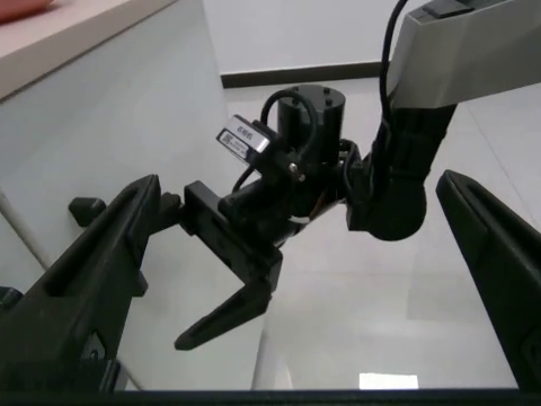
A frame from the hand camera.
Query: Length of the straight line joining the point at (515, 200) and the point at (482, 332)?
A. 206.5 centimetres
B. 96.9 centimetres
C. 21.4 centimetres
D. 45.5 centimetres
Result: D
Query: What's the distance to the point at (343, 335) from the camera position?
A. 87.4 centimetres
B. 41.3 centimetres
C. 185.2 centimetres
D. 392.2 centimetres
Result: A
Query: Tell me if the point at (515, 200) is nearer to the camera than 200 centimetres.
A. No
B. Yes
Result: B
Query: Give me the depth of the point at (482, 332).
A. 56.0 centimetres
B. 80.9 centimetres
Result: B
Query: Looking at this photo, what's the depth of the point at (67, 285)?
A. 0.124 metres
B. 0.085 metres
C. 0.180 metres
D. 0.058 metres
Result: B
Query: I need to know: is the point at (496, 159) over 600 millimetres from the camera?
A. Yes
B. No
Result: A
